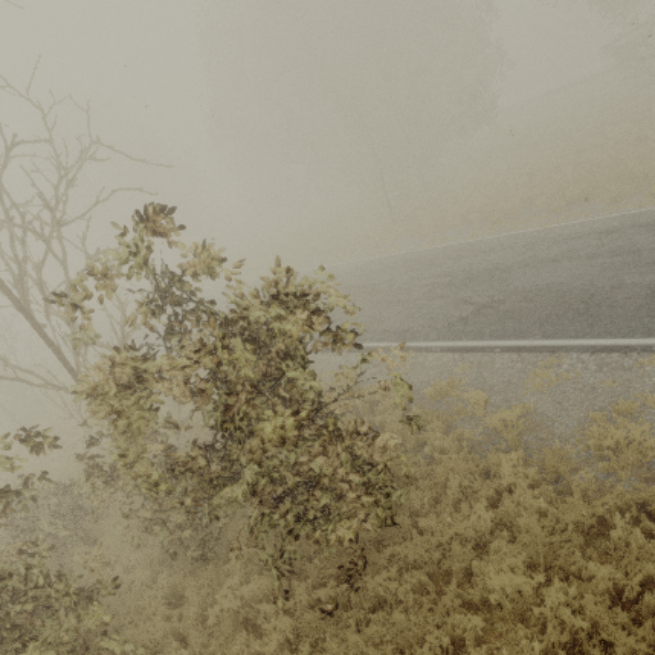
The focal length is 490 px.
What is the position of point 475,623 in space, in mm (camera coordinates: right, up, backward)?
(1781, -3569, -5337)

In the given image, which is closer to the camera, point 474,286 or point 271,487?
point 271,487

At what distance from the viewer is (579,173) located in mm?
20048

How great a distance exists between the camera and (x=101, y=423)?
7871 millimetres

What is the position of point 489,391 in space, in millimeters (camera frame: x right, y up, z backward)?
(3354, -1349, -9735)

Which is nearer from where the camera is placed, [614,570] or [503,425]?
[614,570]

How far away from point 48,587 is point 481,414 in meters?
7.31

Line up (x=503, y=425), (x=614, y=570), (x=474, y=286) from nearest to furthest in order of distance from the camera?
(x=614, y=570) → (x=503, y=425) → (x=474, y=286)

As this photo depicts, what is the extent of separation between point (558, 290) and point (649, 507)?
7.13m

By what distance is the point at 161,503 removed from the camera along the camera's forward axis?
839 cm

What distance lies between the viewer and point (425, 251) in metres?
19.8

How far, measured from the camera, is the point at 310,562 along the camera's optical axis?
7.90 m

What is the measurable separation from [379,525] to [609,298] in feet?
26.0

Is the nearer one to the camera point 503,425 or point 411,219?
point 503,425

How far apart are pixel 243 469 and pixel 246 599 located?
3.17m

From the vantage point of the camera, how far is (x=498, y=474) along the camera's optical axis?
7.38 meters

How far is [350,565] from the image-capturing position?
20.3ft

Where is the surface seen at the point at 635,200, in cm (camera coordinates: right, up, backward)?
(995, 401, -1556)

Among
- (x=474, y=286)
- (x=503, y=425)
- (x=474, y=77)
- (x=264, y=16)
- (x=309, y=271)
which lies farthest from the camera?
(x=264, y=16)
